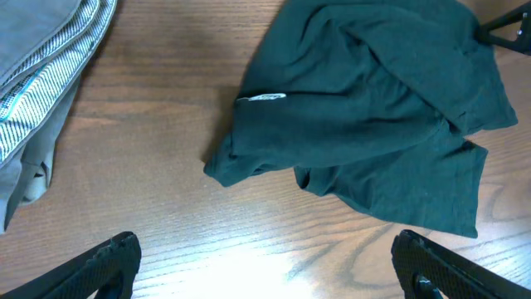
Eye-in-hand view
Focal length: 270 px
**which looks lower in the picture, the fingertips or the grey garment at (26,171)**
the fingertips

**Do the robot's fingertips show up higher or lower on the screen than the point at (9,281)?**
higher

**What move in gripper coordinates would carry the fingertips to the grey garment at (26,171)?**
left by 7.3 inches, down by 1.3 inches, forward by 4.2 inches

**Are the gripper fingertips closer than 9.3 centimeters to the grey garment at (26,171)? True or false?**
false

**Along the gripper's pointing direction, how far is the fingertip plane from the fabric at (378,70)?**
11.7 inches

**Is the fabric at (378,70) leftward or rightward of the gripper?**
right

